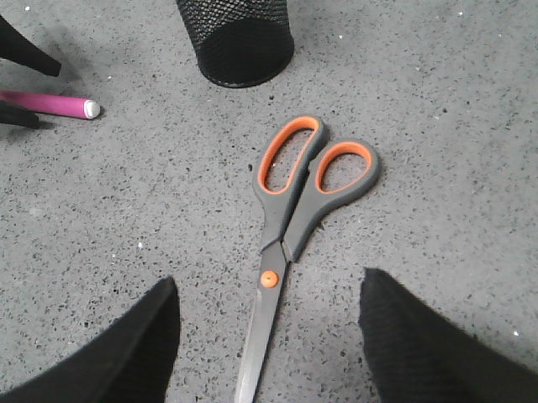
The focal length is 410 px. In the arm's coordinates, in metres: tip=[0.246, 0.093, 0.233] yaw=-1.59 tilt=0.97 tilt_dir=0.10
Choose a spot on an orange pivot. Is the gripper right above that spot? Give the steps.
Orange pivot: at (269, 279)
Spot straight below the gripper: (318, 379)
Gap right in the picture ≈ -0.022 m
Gap up in the picture ≈ 0.052 m
Picture right, in the arm's axes = (cos(yaw), sin(yaw)) = (cos(-1.59), sin(-1.59)) = (-0.019, -1.000)
Picture up, in the arm's axes = (-sin(yaw), cos(yaw)) = (1.000, -0.019)
Move = gap right × picture right + gap up × picture up = -0.022 × (-0.019, -1.000) + 0.052 × (1.000, -0.019) = (0.052, 0.021) m
Target = tip + move = (0.246, 0.093) + (0.052, 0.021) = (0.298, 0.114) m
Distance to move = √(0.052² + 0.021²) = 0.056 m
Lined up (within 0.02 m)? 0.056 ≥ 0.02, so no
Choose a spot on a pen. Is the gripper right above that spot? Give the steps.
Pen: at (59, 105)
Spot straight below the gripper: (318, 379)
Gap right in the picture ≈ -0.187 m
Gap up in the picture ≈ 0.213 m
Picture right, in the arm's axes = (cos(yaw), sin(yaw)) = (cos(-1.59), sin(-1.59)) = (-0.019, -1.000)
Picture up, in the arm's axes = (-sin(yaw), cos(yaw)) = (1.000, -0.019)
Move = gap right × picture right + gap up × picture up = -0.187 × (-0.019, -1.000) + 0.213 × (1.000, -0.019) = (0.217, 0.183) m
Target = tip + move = (0.246, 0.093) + (0.217, 0.183) = (0.463, 0.276) m
Distance to move = √(0.217² + 0.183²) = 0.284 m
Lined up (within 0.02 m)? 0.284 ≥ 0.02, so no
